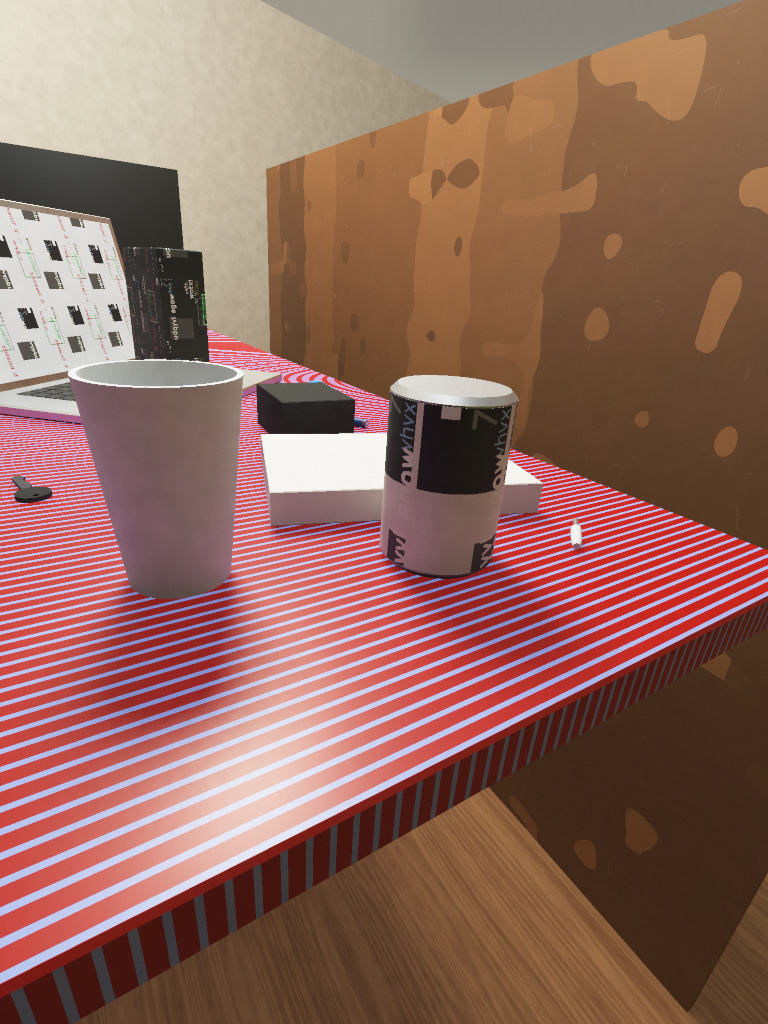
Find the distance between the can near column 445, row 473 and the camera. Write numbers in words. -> twenty-nine centimetres
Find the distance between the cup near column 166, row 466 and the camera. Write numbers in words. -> twenty-four centimetres
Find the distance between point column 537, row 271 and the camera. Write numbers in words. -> eighty-eight centimetres
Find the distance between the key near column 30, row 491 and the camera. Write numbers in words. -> thirty-nine centimetres
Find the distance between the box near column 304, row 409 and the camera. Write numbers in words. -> fifty-three centimetres
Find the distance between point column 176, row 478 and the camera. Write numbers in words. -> twenty-five centimetres
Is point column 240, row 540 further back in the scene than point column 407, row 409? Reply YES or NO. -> YES
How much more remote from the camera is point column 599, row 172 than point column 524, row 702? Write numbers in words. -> fifty-three centimetres
